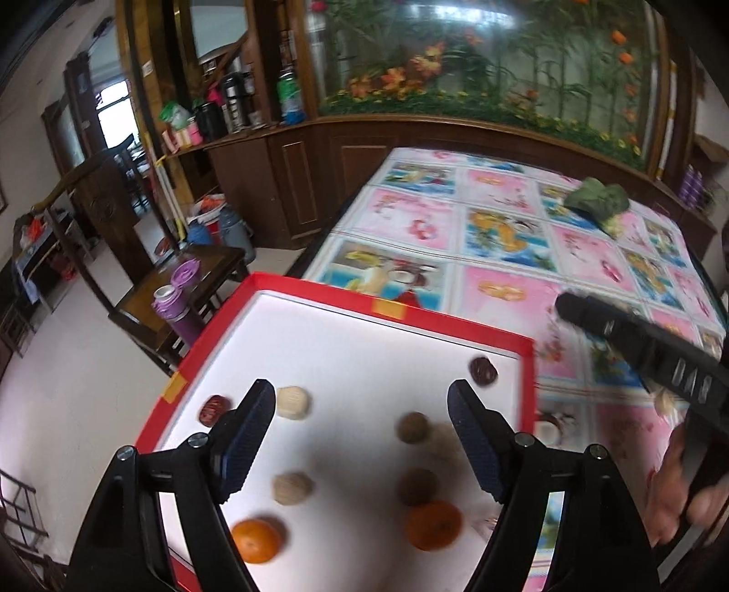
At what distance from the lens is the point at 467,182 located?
0.454m

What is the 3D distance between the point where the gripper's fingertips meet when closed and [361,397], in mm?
77

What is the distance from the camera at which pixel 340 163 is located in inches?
51.53

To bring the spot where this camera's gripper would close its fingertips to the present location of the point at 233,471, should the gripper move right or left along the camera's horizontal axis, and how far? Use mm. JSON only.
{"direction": "left", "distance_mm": 38}

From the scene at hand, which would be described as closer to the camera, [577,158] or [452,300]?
[452,300]

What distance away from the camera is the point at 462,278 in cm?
29.2

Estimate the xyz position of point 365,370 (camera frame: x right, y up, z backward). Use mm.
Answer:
(3, -49, -216)

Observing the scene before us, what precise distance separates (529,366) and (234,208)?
1734 mm

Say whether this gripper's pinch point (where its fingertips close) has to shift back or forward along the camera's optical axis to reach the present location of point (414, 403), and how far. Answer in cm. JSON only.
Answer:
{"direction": "forward", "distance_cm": 6.6}

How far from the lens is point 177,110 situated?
3.623ft

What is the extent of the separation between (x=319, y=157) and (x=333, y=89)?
38.6 centimetres

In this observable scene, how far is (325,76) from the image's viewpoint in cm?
102.4

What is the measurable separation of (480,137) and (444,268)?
107.5 centimetres

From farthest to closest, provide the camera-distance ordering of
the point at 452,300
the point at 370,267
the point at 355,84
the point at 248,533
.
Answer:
the point at 355,84, the point at 370,267, the point at 452,300, the point at 248,533

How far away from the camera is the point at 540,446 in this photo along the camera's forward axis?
6.4 cm

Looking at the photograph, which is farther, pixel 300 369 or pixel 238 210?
pixel 238 210

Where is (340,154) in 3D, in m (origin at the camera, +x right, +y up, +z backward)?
(-0.108, 0.778, -1.269)

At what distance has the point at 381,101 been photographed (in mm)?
1045

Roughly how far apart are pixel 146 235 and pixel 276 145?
79.70 inches

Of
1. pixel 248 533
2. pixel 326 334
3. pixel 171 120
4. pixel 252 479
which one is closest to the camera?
pixel 248 533

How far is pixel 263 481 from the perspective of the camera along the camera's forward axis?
157 mm

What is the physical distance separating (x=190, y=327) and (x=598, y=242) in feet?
2.449

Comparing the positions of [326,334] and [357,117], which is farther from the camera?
[357,117]

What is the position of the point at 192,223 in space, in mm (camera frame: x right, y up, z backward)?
(-990, 496, -1374)

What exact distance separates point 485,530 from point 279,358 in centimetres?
20.7

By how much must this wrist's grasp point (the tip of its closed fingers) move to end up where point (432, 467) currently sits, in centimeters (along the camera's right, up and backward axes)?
(4.8, -7.2, -3.2)

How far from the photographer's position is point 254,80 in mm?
1028
